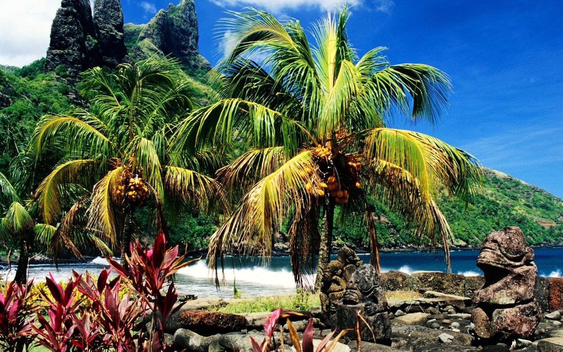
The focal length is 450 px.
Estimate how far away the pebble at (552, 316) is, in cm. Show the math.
Opposite edges: (544, 315), (561, 315)
Physical size ≈ 29.3 cm
Size in pixels = 561 − 544 = 17 px
Depth = focal length × physical size / size in pixels = 450 × 29.3 / 17 = 775.6 cm
